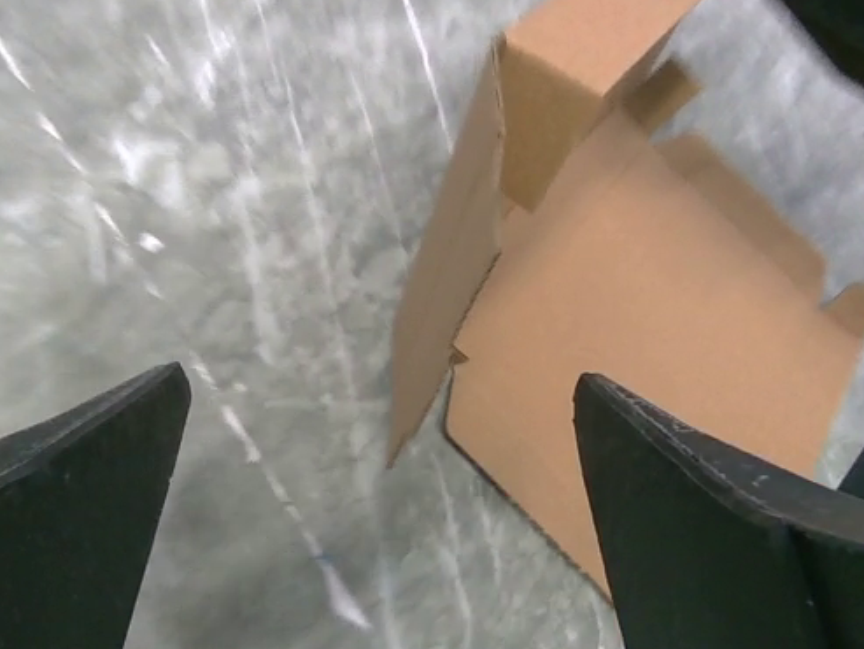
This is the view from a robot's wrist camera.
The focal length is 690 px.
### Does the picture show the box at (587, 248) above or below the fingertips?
The box at (587, 248) appears above the fingertips in the picture.

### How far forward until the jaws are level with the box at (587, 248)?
150 mm ahead.

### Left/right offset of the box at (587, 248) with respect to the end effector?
Approximately 92 mm to the right.

